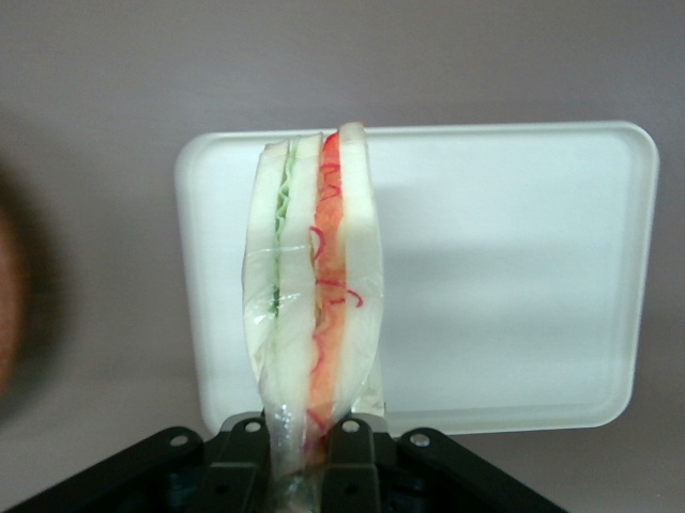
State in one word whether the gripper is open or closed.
Closed
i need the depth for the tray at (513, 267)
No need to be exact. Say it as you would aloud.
Thirty-five centimetres
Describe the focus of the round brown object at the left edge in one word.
Blurry
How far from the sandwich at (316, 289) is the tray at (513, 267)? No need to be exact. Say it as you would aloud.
Twenty-seven centimetres
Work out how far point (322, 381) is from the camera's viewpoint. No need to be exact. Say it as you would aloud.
Twelve centimetres
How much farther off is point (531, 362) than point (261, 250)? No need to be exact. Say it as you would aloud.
Twenty-three centimetres
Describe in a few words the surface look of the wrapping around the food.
Clear, shiny and wrinkled
